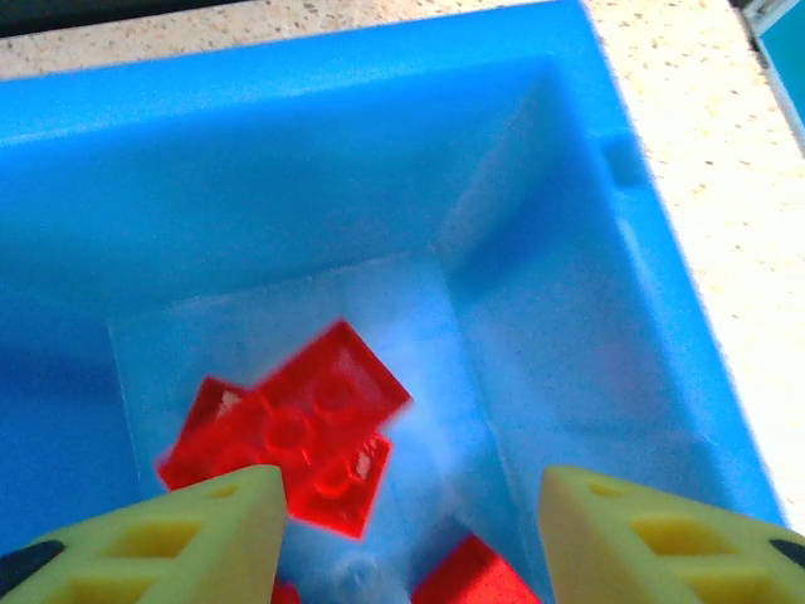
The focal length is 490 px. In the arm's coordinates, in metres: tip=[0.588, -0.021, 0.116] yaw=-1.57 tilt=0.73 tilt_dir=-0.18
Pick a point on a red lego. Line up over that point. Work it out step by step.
Red lego: pixel (473, 575)
Where the gripper would land: (377, 467)
Gap right in the image ≈ 0.029 m
Gap up in the image ≈ -0.033 m
Image right, in the arm's axes = (cos(yaw), sin(yaw)) = (cos(-1.57), sin(-1.57)) = (0.001, -1.000)
Image up, in the arm's axes = (-sin(yaw), cos(yaw)) = (1.000, 0.001)
Move = gap right · image right + gap up · image up = 0.029 · (0.001, -1.000) + (-0.033) · (1.000, 0.001) = (-0.033, -0.029) m
Target = tip + move = (0.588, -0.021) + (-0.033, -0.029) = (0.555, -0.050) m
Distance to move = √((-0.033)² + (-0.029)²) = 0.044 m
Already lined up (within 0.02 m)? 0.044 ≥ 0.02, so no
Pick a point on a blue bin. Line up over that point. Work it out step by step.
Blue bin: pixel (434, 183)
Where the gripper would land: (377, 467)
Gap right in the image ≈ 0.011 m
Gap up in the image ≈ 0.077 m
Image right, in the arm's axes = (cos(yaw), sin(yaw)) = (cos(-1.57), sin(-1.57)) = (0.001, -1.000)
Image up, in the arm's axes = (-sin(yaw), cos(yaw)) = (1.000, 0.001)
Move = gap right · image right + gap up · image up = 0.011 · (0.001, -1.000) + 0.077 · (1.000, 0.001) = (0.077, -0.011) m
Target = tip + move = (0.588, -0.021) + (0.077, -0.011) = (0.665, -0.032) m
Distance to move = √(0.077² + (-0.011)²) = 0.078 m
Already lined up (within 0.02 m)? 0.078 ≥ 0.02, so no
